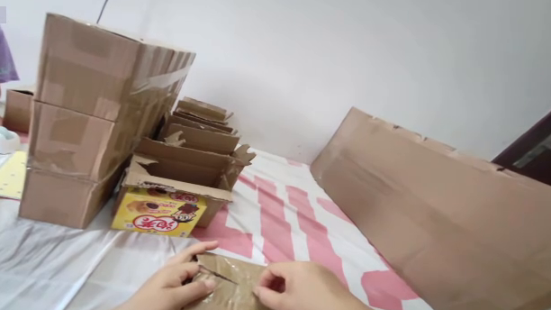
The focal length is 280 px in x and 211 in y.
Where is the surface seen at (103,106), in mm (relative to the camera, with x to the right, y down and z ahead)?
(-236, -88, 361)

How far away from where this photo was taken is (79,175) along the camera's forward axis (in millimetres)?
411

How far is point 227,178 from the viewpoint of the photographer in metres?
0.624

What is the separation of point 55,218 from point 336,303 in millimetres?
483

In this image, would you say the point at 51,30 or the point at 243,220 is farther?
the point at 243,220

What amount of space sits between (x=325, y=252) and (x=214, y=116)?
73.4 cm

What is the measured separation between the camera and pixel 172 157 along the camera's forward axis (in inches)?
23.54

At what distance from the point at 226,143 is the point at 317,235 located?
1.408 feet

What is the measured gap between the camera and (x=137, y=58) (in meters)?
0.342

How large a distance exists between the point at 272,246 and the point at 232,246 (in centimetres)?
11.5

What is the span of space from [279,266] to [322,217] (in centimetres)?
63.6

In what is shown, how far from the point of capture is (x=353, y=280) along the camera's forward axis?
2.202ft

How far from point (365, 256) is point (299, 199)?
0.306 m

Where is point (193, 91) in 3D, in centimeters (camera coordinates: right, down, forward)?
(-38.0, -38.0, 126.8)

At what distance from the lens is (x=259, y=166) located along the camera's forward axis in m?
1.177

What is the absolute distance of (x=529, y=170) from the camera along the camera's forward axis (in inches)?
70.92

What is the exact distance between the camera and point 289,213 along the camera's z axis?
2.812 feet

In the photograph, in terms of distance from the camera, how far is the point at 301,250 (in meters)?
0.704

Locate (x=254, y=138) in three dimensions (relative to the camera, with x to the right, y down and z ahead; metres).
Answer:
(-0.112, -0.108, 1.410)
